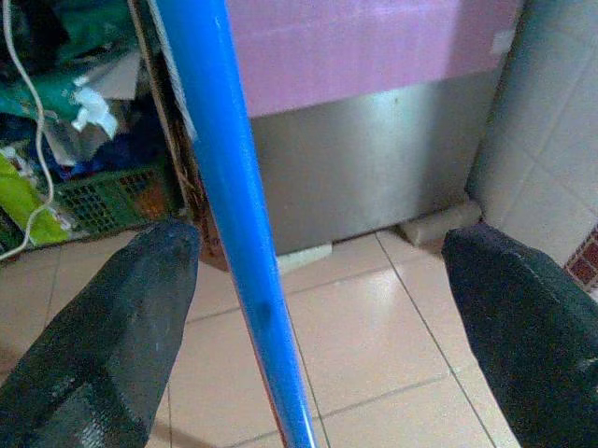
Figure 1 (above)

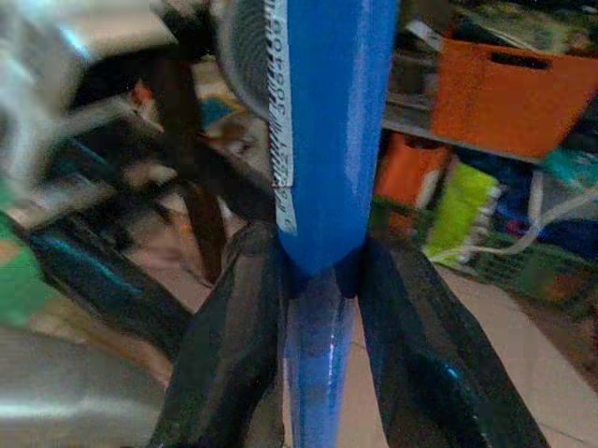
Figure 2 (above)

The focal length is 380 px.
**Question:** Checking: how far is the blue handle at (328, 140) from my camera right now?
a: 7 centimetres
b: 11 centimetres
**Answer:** a

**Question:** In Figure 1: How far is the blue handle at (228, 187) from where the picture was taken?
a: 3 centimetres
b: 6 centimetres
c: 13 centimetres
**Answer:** c

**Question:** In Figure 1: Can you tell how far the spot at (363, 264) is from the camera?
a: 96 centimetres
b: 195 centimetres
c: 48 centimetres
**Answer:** a

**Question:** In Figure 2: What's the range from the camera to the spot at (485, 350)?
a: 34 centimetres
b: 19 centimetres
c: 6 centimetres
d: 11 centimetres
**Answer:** c

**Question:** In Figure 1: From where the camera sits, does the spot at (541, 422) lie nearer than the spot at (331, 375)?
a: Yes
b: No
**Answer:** a

